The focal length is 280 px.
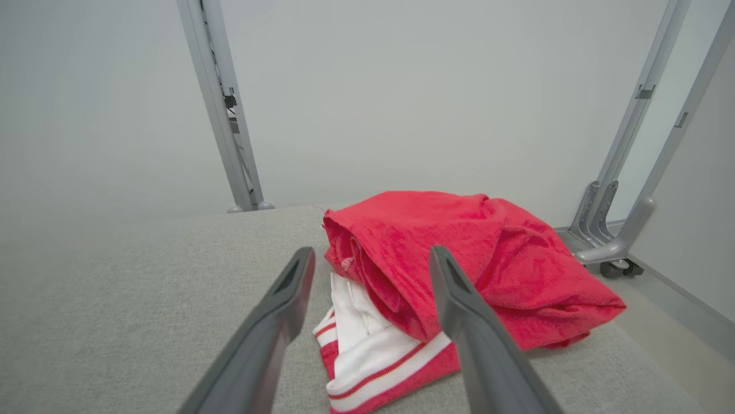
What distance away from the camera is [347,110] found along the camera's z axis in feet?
2.101

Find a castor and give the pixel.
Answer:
[615, 269]

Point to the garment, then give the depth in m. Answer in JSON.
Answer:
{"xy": [498, 264], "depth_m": 0.206}

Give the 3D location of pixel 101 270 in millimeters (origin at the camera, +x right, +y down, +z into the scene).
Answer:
(-278, 44, 291)

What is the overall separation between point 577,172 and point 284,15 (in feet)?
2.874

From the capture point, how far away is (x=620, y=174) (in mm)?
849

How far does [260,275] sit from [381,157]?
50.6 cm

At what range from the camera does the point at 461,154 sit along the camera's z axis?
0.745 meters

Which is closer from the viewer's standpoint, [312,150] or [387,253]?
[387,253]

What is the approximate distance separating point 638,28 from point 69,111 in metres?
1.277

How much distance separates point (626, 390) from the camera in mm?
193

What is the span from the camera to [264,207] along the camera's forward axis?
0.722m

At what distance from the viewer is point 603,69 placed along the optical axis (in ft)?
2.232

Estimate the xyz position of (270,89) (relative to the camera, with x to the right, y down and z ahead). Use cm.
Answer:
(-20.0, -29.4, 59.4)

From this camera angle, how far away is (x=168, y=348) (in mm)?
211

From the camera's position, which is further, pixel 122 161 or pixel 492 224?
pixel 122 161

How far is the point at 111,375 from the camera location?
0.632 feet

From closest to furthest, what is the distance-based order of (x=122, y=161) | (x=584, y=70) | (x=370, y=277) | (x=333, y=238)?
1. (x=370, y=277)
2. (x=333, y=238)
3. (x=122, y=161)
4. (x=584, y=70)

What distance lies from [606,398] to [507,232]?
0.438 ft
